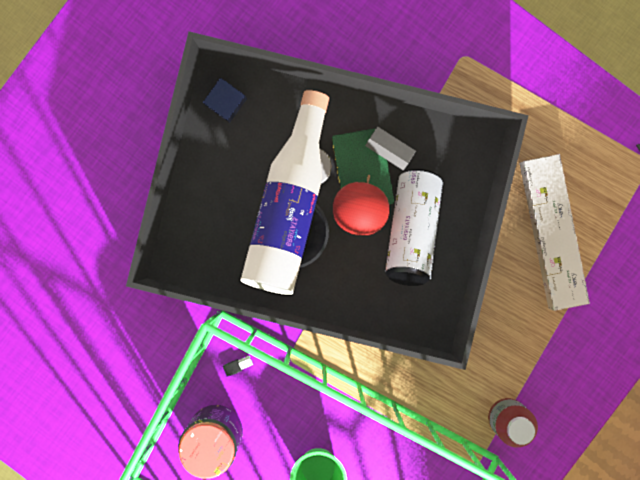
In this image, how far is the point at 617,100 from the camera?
1492mm

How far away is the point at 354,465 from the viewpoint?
1.495 meters

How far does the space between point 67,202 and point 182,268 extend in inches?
6.50

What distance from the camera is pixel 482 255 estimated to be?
1.420m

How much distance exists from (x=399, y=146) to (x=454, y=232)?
138mm

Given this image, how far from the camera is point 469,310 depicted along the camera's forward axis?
1.415 metres

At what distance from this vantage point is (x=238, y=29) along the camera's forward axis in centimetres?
149.1

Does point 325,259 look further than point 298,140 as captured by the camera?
Yes

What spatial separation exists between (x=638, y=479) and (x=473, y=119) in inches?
27.23

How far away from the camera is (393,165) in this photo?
1.487 metres

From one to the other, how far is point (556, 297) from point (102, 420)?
0.580m

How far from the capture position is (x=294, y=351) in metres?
1.484

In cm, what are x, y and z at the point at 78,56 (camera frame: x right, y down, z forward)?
(-30.0, -22.8, 149.1)

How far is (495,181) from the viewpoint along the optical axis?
146.6 centimetres

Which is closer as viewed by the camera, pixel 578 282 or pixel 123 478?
pixel 123 478

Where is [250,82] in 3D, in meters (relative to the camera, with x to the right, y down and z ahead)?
(-0.086, -0.195, 1.487)

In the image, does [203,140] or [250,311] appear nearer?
[250,311]
